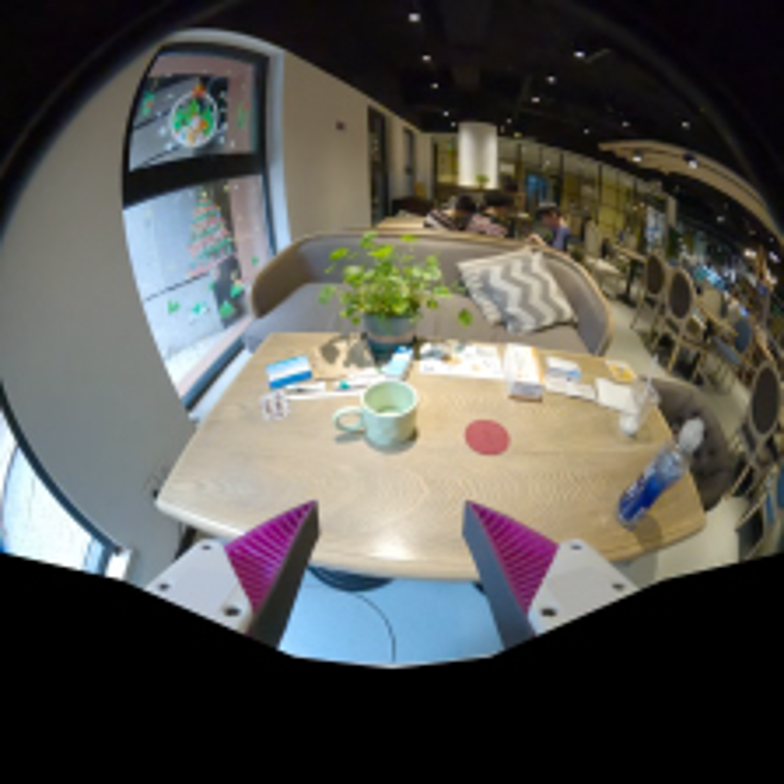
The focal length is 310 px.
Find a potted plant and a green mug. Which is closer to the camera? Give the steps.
Potted plant: at (386, 288), depth ~ 66.9 cm
Green mug: at (397, 421), depth ~ 52.1 cm
Compare the depths: 52.1 < 66.9
Closer: green mug
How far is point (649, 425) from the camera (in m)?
0.573
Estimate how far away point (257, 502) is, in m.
0.458
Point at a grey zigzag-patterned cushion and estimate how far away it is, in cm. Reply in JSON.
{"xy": [530, 299], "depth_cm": 136.2}
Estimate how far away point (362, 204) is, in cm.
303.1
